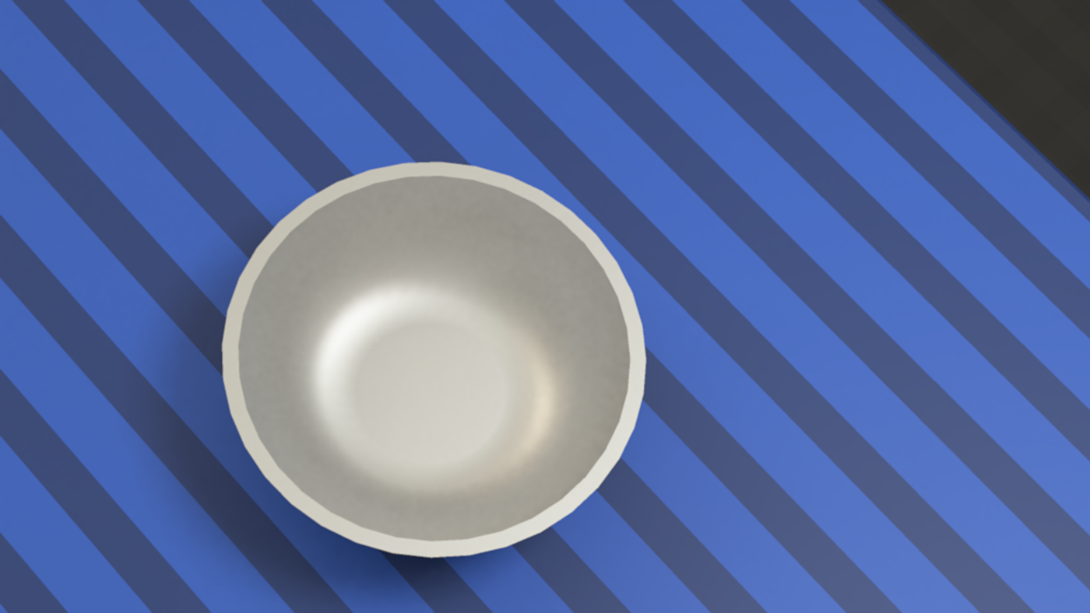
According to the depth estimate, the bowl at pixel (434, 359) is 0.430 m from the camera.
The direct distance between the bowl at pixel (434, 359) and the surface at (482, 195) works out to 0.035 m.
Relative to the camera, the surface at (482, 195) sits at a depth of 0.424 m.
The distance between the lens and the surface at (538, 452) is 0.422 m.
